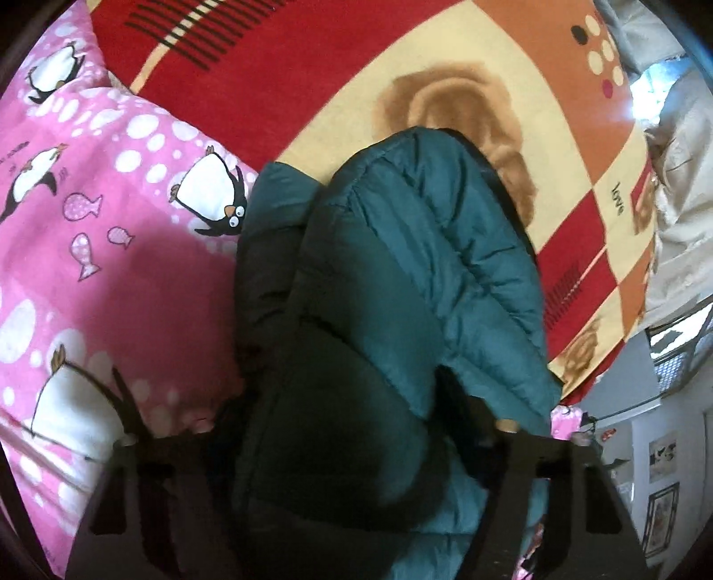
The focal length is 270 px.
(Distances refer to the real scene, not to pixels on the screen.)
Euclidean distance the spot at (x=387, y=83) to the spot at (x=352, y=406): 202 mm
the spot at (x=333, y=107) to the spot at (x=208, y=339) straight line: 163 mm
the spot at (x=301, y=180) camera depth: 115 mm
range to the spot at (x=412, y=203): 100 mm
camera-to-spot at (x=387, y=83) distance: 151 mm
viewer distance to the spot at (x=208, y=339): 102 mm
the spot at (x=412, y=203) ↔ the spot at (x=126, y=358) distance: 121 mm
